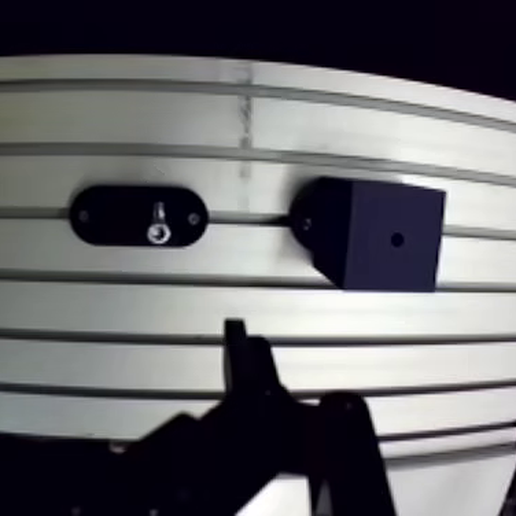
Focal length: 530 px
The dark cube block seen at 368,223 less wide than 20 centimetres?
Yep.
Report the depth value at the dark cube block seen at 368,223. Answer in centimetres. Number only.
33.9
